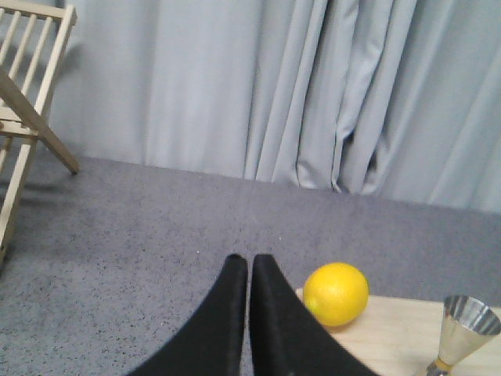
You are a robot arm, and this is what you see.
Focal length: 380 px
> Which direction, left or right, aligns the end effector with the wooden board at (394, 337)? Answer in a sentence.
To center on the wooden board, the arm must translate right.
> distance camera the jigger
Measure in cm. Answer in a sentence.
In camera coordinates, the jigger has a depth of 35.3 cm.
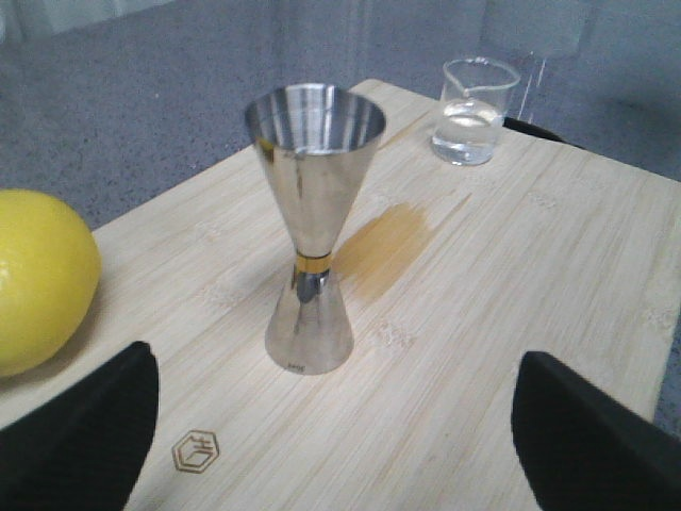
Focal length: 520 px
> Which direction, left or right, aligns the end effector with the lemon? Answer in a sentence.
To center on the lemon, the arm must translate left.
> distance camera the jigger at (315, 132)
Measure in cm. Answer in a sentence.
In camera coordinates, the jigger has a depth of 18.8 cm.
